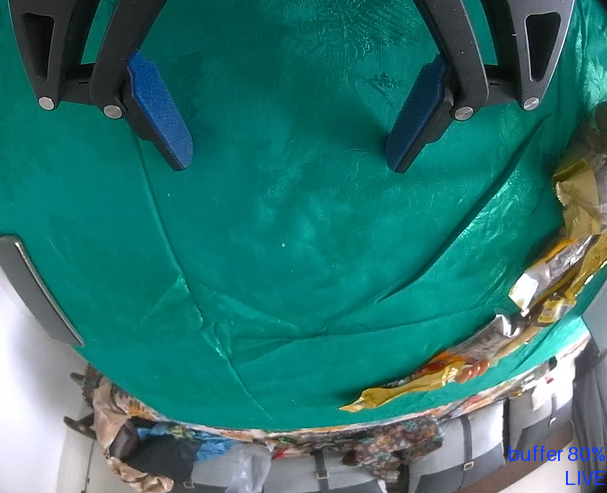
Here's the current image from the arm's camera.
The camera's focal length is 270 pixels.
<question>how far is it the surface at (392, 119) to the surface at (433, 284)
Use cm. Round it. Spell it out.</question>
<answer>twelve centimetres</answer>
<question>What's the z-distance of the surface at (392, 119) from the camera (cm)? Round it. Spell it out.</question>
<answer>ten centimetres</answer>
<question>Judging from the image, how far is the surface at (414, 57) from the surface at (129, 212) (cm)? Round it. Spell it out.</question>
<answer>sixteen centimetres</answer>
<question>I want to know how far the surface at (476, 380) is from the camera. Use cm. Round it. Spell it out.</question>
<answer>thirty-four centimetres</answer>
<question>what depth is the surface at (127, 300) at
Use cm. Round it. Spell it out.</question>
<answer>seventeen centimetres</answer>
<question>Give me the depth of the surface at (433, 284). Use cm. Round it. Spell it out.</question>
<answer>seventeen centimetres</answer>
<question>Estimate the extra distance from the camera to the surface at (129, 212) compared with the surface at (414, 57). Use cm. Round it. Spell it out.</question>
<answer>four centimetres</answer>
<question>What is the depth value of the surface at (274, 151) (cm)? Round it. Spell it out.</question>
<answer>eleven centimetres</answer>
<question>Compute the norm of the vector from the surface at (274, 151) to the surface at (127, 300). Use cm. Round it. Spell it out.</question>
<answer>sixteen centimetres</answer>
